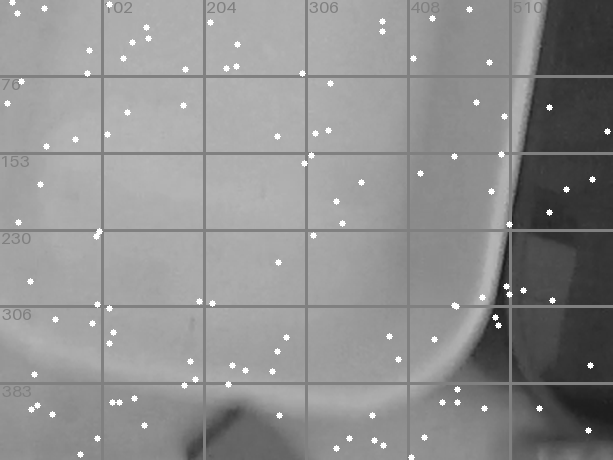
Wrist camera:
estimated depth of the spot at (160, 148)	254 millimetres.
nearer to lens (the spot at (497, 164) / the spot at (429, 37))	The spot at (497, 164).
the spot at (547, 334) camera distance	288 millimetres.
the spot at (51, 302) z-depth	241 millimetres.
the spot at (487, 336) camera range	241 millimetres.
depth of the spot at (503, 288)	219 millimetres.
